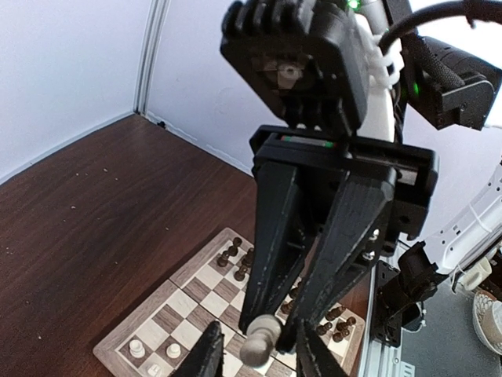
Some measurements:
- sideways move to the board at (202, 294): left by 77 millimeters
- the dark square at (166, 318) lateral side vs the fingertips: left
- forward TCP travel left to the dark square at (166, 318): 139 millimeters
- forward distance from the jaw tips along the gripper's axis to the board at (202, 294): 187 millimeters
